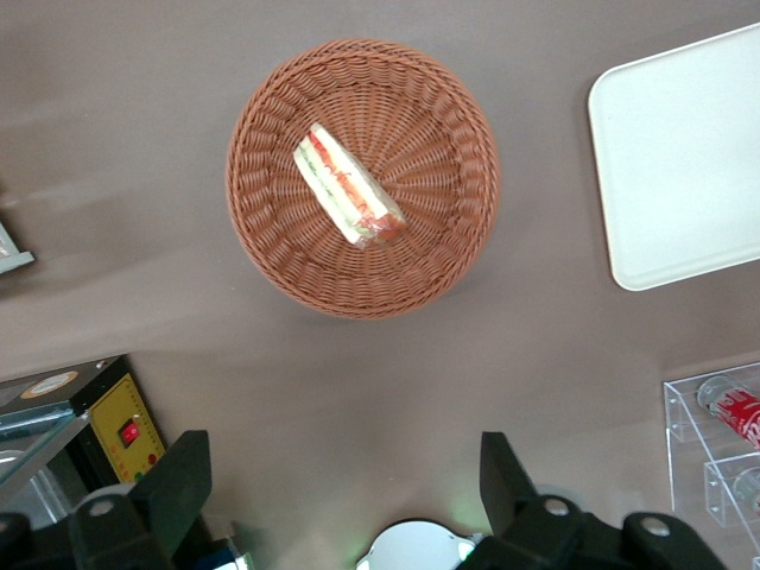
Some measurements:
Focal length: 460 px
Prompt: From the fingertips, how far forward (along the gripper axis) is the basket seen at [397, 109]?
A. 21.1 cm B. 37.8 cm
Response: B

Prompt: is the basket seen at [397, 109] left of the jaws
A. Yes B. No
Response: B

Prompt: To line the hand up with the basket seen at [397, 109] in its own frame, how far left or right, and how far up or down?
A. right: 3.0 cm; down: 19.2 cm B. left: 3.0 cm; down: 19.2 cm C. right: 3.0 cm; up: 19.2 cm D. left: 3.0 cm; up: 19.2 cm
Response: C

